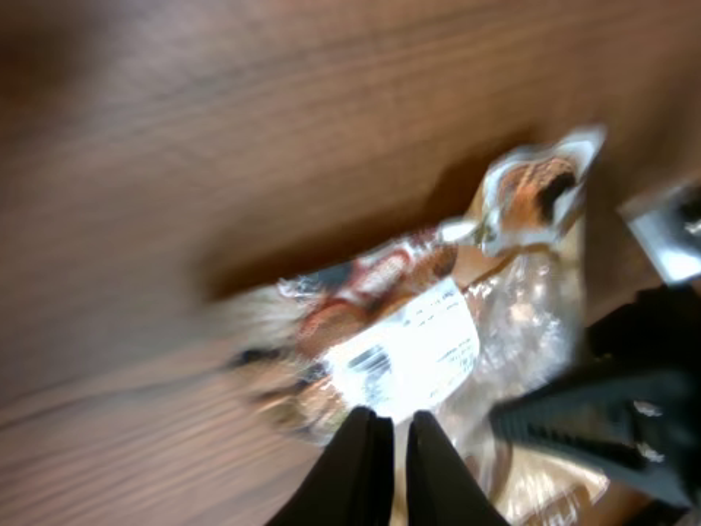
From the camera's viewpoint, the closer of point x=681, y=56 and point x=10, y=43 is point x=10, y=43.
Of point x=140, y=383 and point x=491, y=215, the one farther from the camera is point x=491, y=215.
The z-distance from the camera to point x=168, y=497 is 7.2 inches.
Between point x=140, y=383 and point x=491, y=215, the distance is 5.8 inches.
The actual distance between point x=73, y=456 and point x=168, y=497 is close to 1.6 inches.
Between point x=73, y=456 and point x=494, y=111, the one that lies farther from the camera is point x=494, y=111.
